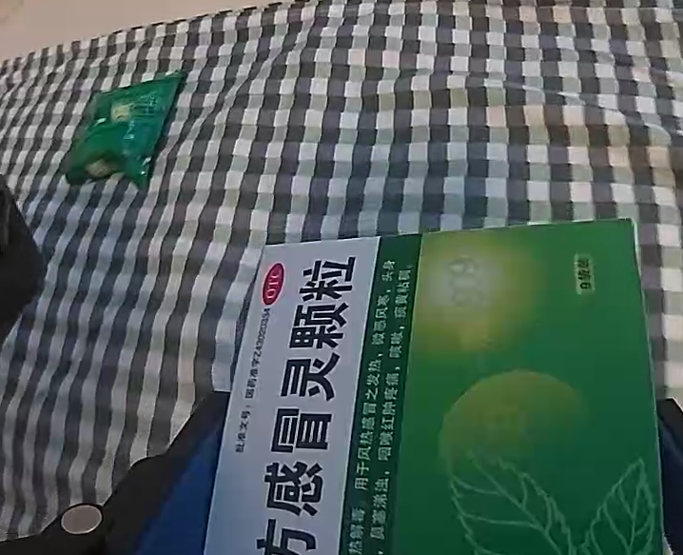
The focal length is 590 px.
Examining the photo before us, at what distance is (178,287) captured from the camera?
0.275 m

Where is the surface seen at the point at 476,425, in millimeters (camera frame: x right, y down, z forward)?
(21, 24, 91)

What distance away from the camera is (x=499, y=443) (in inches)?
3.46

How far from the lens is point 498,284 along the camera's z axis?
0.102 m

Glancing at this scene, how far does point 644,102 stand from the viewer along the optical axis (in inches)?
9.59

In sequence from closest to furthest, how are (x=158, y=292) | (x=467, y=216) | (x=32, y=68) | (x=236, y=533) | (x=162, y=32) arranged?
(x=236, y=533)
(x=467, y=216)
(x=158, y=292)
(x=162, y=32)
(x=32, y=68)

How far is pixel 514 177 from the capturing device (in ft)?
0.820

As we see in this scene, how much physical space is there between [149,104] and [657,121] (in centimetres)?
28.0

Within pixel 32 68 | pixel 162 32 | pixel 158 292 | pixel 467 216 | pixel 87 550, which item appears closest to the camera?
pixel 87 550

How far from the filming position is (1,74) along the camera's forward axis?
0.418m

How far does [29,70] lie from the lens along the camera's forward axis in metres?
0.404

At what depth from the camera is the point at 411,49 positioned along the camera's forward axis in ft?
0.970

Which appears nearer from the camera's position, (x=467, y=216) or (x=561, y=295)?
(x=561, y=295)

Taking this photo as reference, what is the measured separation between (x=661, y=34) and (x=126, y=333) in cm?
30.8

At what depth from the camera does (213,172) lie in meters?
0.301

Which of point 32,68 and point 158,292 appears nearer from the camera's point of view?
point 158,292

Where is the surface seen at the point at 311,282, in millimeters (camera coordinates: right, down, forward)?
(-6, 1, 115)

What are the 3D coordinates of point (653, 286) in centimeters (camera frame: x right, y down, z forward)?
(12.3, 0.5, 21.1)

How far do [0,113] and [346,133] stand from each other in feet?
0.984

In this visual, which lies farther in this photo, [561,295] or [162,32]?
[162,32]

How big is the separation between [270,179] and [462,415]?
0.215 metres

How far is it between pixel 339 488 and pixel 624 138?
215 millimetres

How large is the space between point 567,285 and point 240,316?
18.2cm
